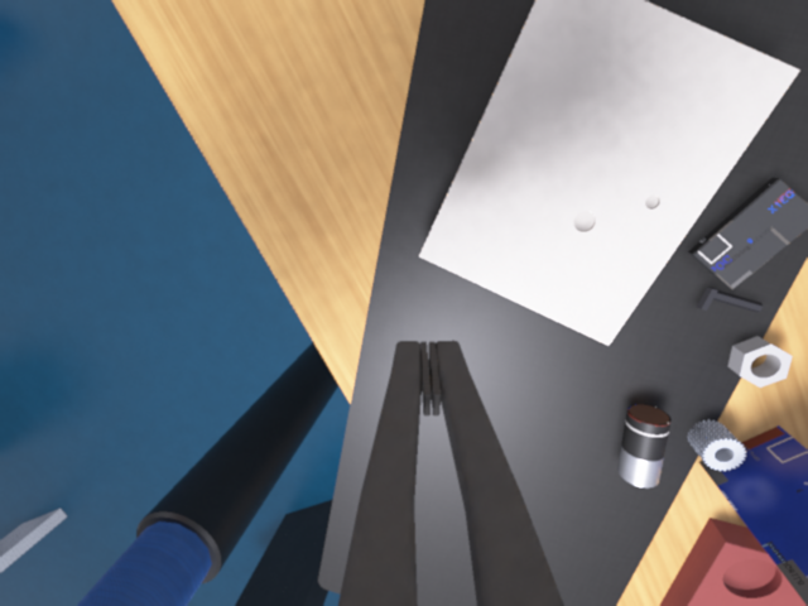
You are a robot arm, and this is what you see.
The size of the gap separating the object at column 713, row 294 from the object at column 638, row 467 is 74 mm.
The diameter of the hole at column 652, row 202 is 8 mm.
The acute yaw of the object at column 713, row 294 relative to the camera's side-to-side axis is 15 deg.
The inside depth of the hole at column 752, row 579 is 7 mm.
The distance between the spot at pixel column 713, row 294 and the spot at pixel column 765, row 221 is 48 mm.
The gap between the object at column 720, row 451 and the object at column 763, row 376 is 37 mm.
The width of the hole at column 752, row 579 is 37 mm.
